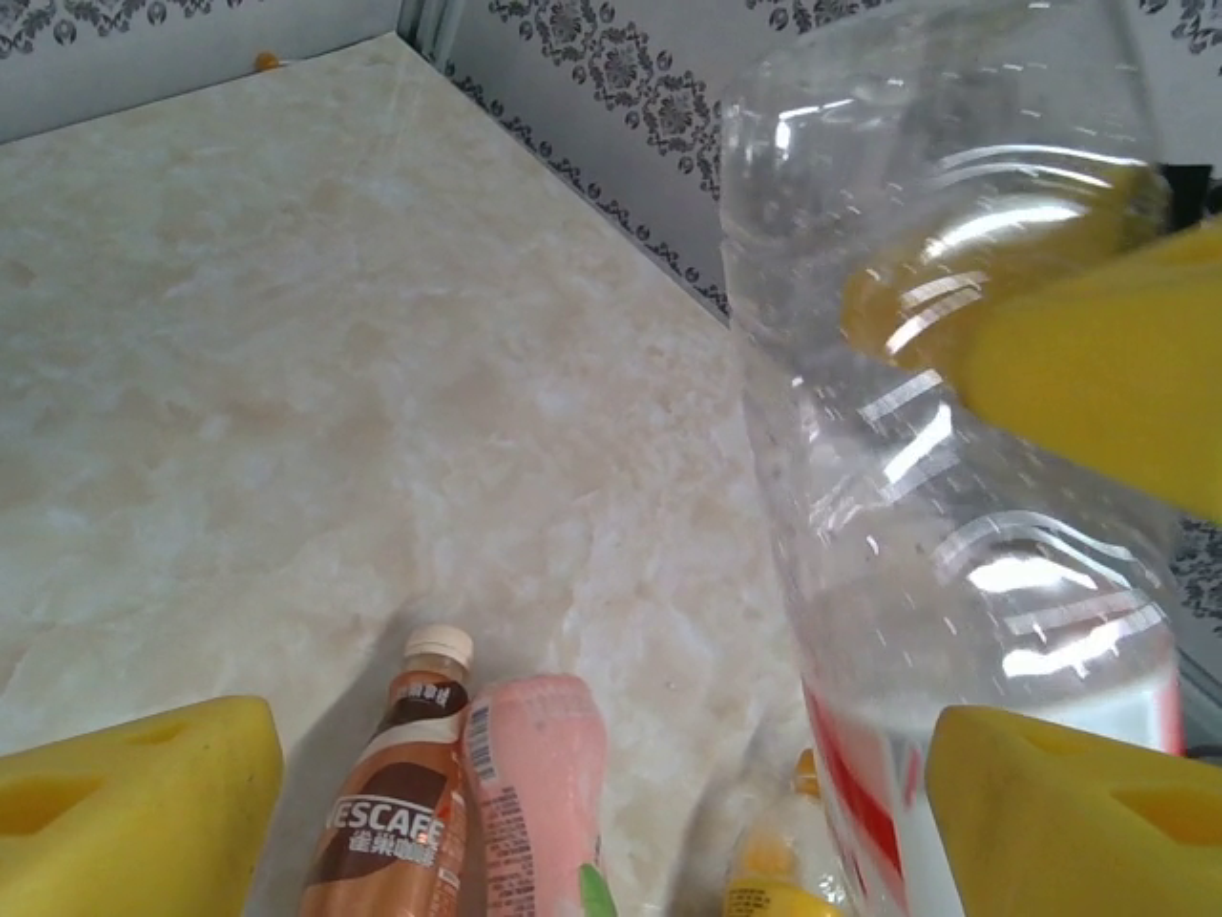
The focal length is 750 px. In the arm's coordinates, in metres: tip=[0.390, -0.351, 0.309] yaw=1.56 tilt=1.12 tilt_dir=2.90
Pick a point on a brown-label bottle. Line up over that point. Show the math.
Brown-label bottle: pixel (392, 849)
Spot straight below the gripper: (325, 902)
Gap right in the picture ≈ 0.021 m
Gap up in the picture ≈ 0.018 m
Picture right, in the arm's axes = (cos(yaw), sin(yaw)) = (cos(1.56), sin(1.56)) = (0.011, 1.000)
Picture up, in the arm's axes = (-sin(yaw), cos(yaw)) = (-1.000, 0.011)
Move = gap right × picture right + gap up × picture up = 0.021 × (0.011, 1.000) + 0.018 × (-1.000, 0.011) = (-0.018, 0.021) m
Target = tip + move = (0.390, -0.351) + (-0.018, 0.021) = (0.372, -0.330) m
Distance to move = √((-0.018)² + 0.021²) = 0.028 m
Lined up before moving (within 0.02 m)? 0.028 ≥ 0.02, so no
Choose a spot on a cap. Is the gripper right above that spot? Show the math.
Cap: pixel (447, 640)
Spot straight below the gripper: (325, 902)
Gap right in the picture ≈ 0.038 m
Gap up in the picture ≈ 0.113 m
Picture right, in the arm's axes = (cos(yaw), sin(yaw)) = (cos(1.56), sin(1.56)) = (0.011, 1.000)
Picture up, in the arm's axes = (-sin(yaw), cos(yaw)) = (-1.000, 0.011)
Move = gap right × picture right + gap up × picture up = 0.038 × (0.011, 1.000) + 0.113 × (-1.000, 0.011) = (-0.113, 0.039) m
Target = tip + move = (0.390, -0.351) + (-0.113, 0.039) = (0.277, -0.312) m
Distance to move = √((-0.113)² + 0.039²) = 0.120 m
Lined up (within 0.02 m)? 0.120 ≥ 0.02, so no
